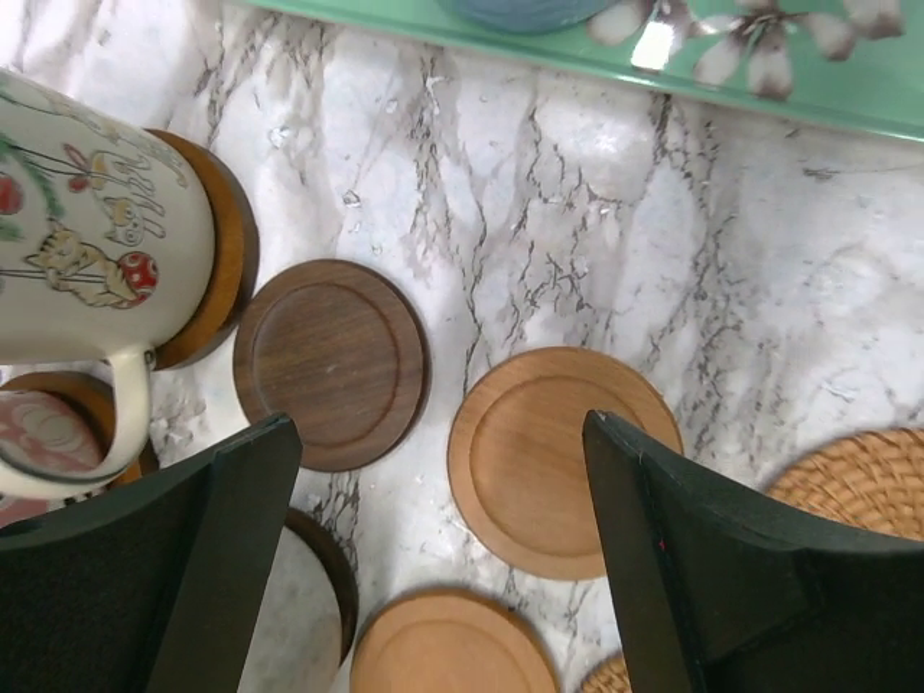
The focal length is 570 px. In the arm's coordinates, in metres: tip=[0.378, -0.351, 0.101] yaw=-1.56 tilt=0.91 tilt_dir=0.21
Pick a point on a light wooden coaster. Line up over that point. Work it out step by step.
Light wooden coaster: at (517, 472)
Spot straight below the gripper: (495, 403)
Offset right in the picture ≈ 0.008 m
Offset up in the picture ≈ -0.027 m
Picture right, in the arm's axes = (cos(yaw), sin(yaw)) = (cos(-1.56), sin(-1.56)) = (0.011, -1.000)
Picture up, in the arm's axes = (-sin(yaw), cos(yaw)) = (1.000, 0.011)
Move = offset right × picture right + offset up × picture up = 0.008 × (0.011, -1.000) + (-0.027) × (1.000, 0.011) = (-0.027, -0.008) m
New position = tip + move = (0.378, -0.351) + (-0.027, -0.008) = (0.351, -0.359) m
Distance to move = √((-0.027)² + (-0.008)²) = 0.028 m
Already lined up (within 0.02 m)? 0.028 ≥ 0.02, so no
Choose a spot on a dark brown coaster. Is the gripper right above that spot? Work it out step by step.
Dark brown coaster: at (319, 540)
Spot straight below the gripper: (495, 403)
Offset right in the picture ≈ -0.078 m
Offset up in the picture ≈ -0.060 m
Picture right, in the arm's axes = (cos(yaw), sin(yaw)) = (cos(-1.56), sin(-1.56)) = (0.011, -1.000)
Picture up, in the arm's axes = (-sin(yaw), cos(yaw)) = (1.000, 0.011)
Move = offset right × picture right + offset up × picture up = -0.078 × (0.011, -1.000) + (-0.060) × (1.000, 0.011) = (-0.061, 0.077) m
New position = tip + move = (0.378, -0.351) + (-0.061, 0.077) = (0.317, -0.274) m
Distance to move = √((-0.061)² + 0.077²) = 0.098 m
Lined up (within 0.02 m)? 0.098 ≥ 0.02, so no
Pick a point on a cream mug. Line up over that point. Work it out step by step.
Cream mug: at (107, 231)
Spot straight below the gripper: (495, 403)
Offset right in the picture ≈ -0.118 m
Offset up in the picture ≈ 0.060 m
Picture right, in the arm's axes = (cos(yaw), sin(yaw)) = (cos(-1.56), sin(-1.56)) = (0.011, -1.000)
Picture up, in the arm's axes = (-sin(yaw), cos(yaw)) = (1.000, 0.011)
Move = offset right × picture right + offset up × picture up = -0.118 × (0.011, -1.000) + 0.060 × (1.000, 0.011) = (0.059, 0.119) m
New position = tip + move = (0.378, -0.351) + (0.059, 0.119) = (0.437, -0.232) m
Distance to move = √(0.059² + 0.119²) = 0.133 m
Already lined up (within 0.02 m)? 0.133 ≥ 0.02, so no
